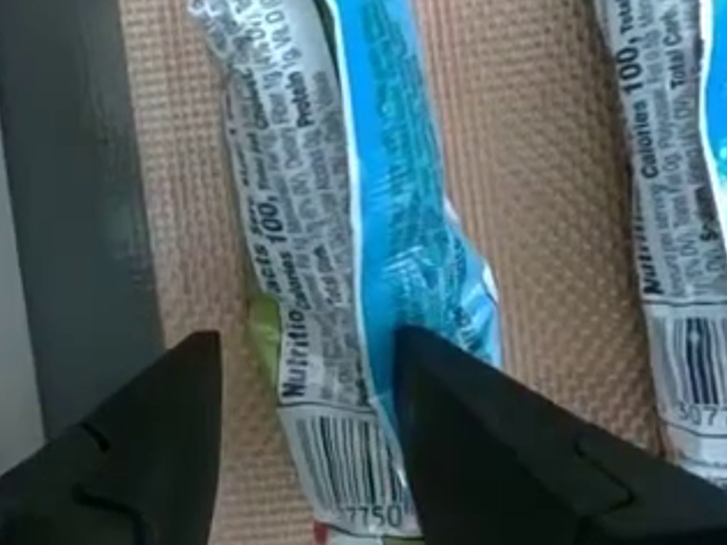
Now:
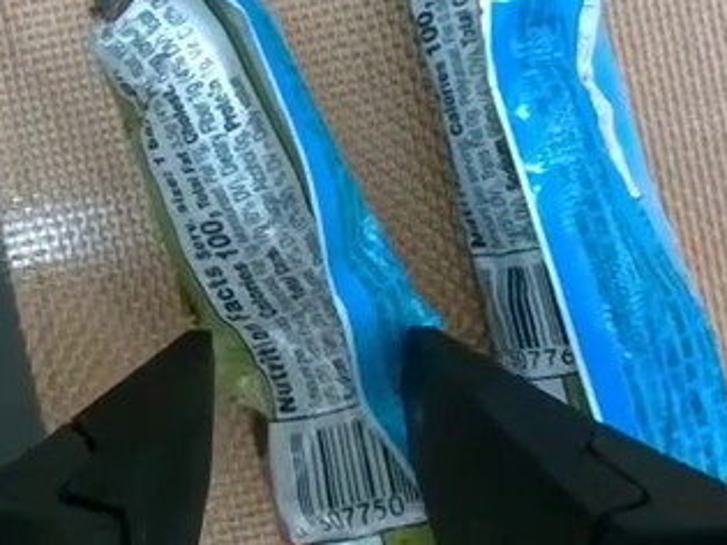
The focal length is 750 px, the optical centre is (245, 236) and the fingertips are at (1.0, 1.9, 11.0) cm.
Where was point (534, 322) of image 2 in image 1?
[715, 378]
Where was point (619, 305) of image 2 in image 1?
out of view
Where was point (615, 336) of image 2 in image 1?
out of view
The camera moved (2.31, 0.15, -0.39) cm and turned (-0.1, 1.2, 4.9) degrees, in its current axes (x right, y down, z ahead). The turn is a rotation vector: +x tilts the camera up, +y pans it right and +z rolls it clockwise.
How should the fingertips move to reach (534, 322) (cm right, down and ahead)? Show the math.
Same point in image 1: (715, 378)
Lens distortion: small
Corrected for the turn = (715, 378) rotated by (0.1, -1.2, -4.9) degrees = (703, 335)
Parallax in x = 703 - 534 = 169 px
Pixels from centre = 703 - 245 = 458 px
Depth = (focal length × move right - pixels from centre × move ahead) / parallax = (750 × 2.31 - 458 × (-0.39)) / 169 = (1732.5 - (-178.62)) / 169 = 1911.12 / 169 = 11.3 cm
Right of the camera = (x - centre x) × depth / focal length = (534 - 245) × 11.3 / 750 = 4.4 cm
Down from the camera = (y - centre y) × depth / focal length = (322 - 236) × 11.3 / 750 = 1.3 cm
From the fingertips = (right, down, depth) - fingertips = (4.4, 1.3, 11.3) - (1.0, 1.9, 11.0) = (3.4, -0.6, 0.3) cm
Would closing now pinch that exact spot? maybe
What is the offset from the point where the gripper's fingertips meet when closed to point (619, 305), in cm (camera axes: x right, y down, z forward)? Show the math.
Same point in image 1: out of view, so can't triangulate
Estimated depth ≈ 10.6 cm
Right of the camera = (x - centre x) × depth / focal length = (619 - 245) × 10.6 / 750 = 5.3 cm
Down from the camera = (y - centre y) × depth / focal length = (305 - 236) × 10.6 / 750 = 1.0 cm
From the fingertips = (right, down, depth) - fingertips = (5.3, 1.0, 10.6) - (1.0, 1.9, 11.0) = (4.3, -0.9, -0.4) cm
Would closing now pinch that exact spot? maybe
